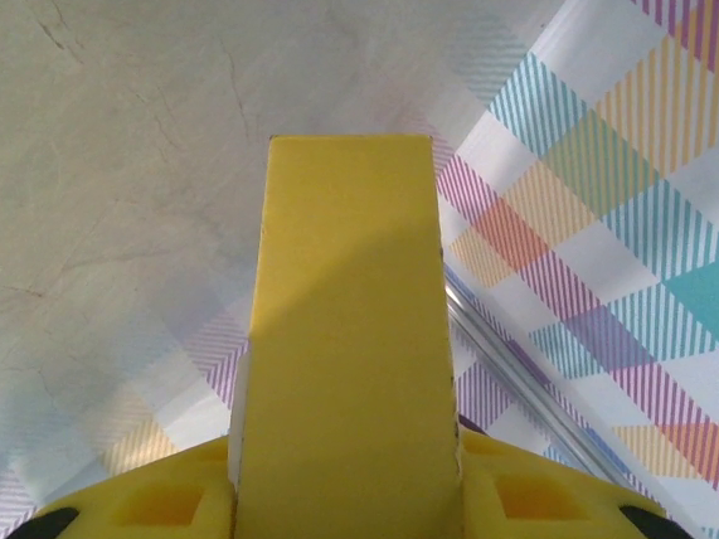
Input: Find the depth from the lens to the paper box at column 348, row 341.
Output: 7.1 cm
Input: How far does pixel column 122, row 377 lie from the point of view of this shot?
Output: 38.7 cm
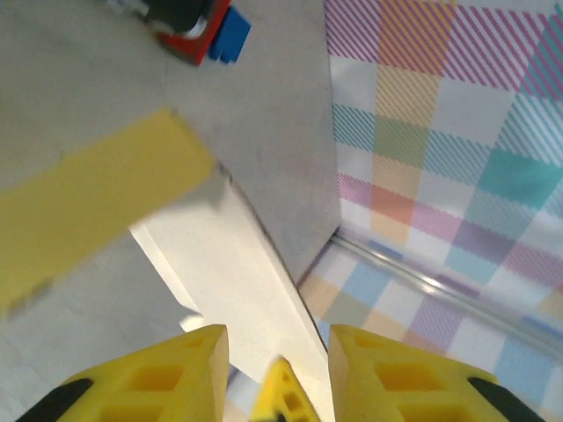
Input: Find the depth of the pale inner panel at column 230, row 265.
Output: 19.3 cm
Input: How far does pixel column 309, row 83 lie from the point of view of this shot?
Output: 50.4 cm
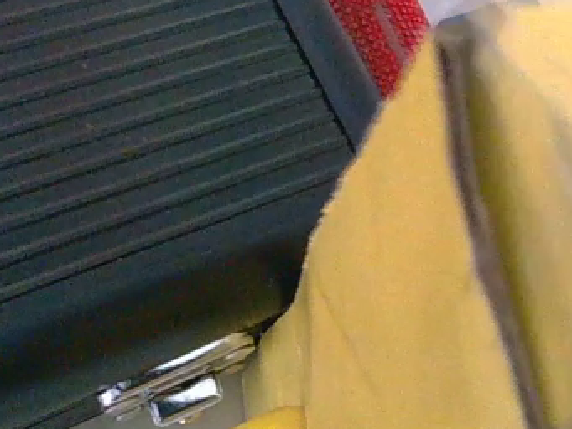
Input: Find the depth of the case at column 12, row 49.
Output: 10.6 cm
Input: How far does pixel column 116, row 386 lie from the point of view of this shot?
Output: 10.4 cm
